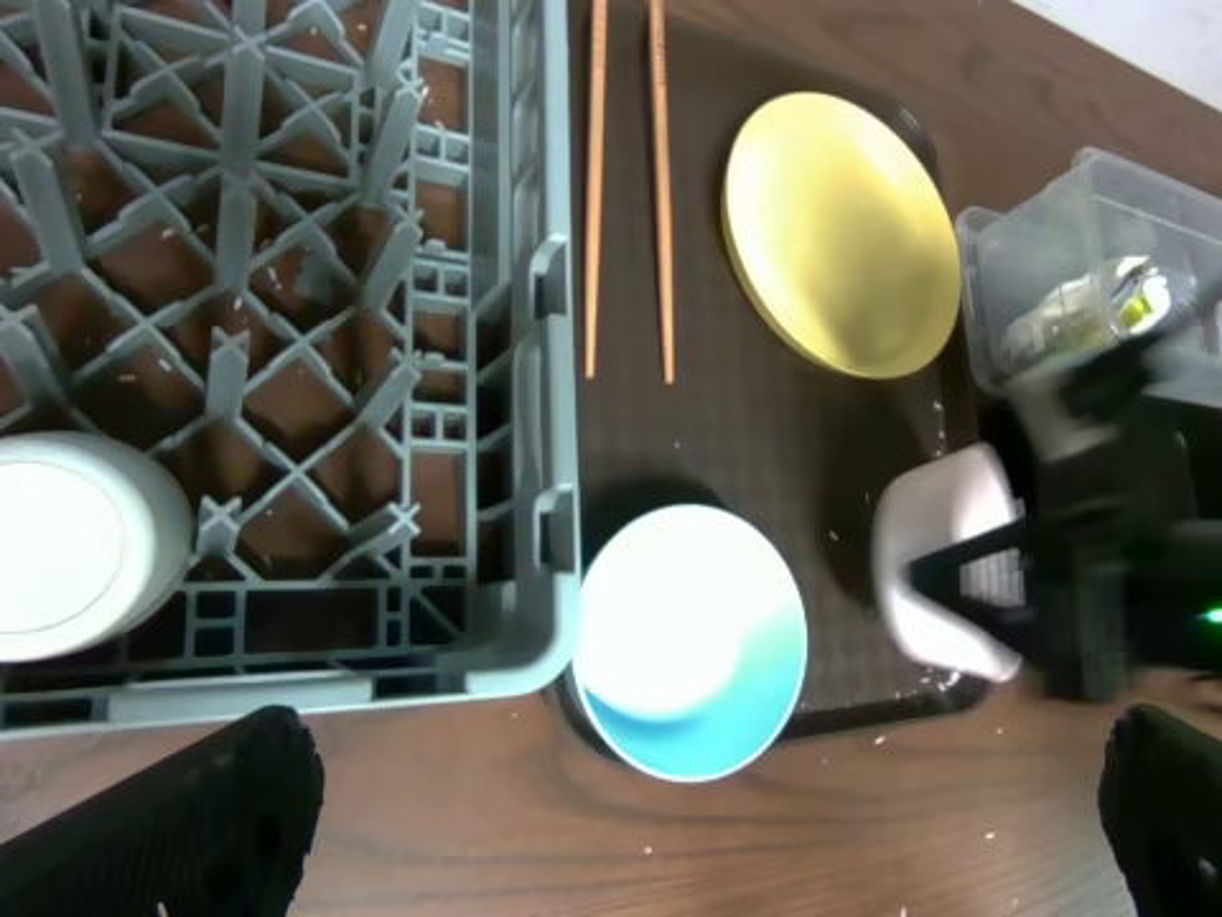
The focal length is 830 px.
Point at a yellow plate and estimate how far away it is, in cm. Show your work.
Location: (841, 245)
Edges: (767, 103), (913, 371)
Apparent size = √((913 − 767)² + (371 − 103)²) = 305 px
Physical size ≈ 18.6 cm
Distance = focal length × physical size ÷ apparent size = 830 × 18.6 ÷ 305 = 50.6 cm
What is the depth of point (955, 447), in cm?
54.4
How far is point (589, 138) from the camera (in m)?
0.44
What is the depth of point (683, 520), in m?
0.38
